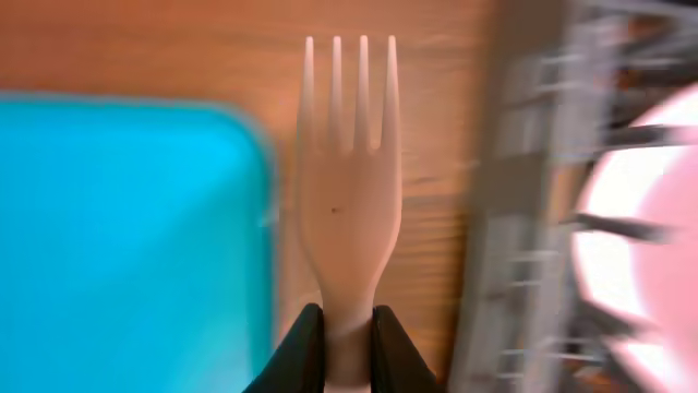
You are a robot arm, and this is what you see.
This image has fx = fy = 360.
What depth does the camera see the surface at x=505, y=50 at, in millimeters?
249 mm
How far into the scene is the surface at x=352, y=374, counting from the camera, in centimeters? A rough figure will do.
8 cm
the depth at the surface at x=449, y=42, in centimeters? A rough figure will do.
25 cm
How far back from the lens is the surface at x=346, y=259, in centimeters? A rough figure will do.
9 cm
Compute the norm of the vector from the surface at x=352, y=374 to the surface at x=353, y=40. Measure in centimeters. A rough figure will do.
22 cm
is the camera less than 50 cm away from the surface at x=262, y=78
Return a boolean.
true
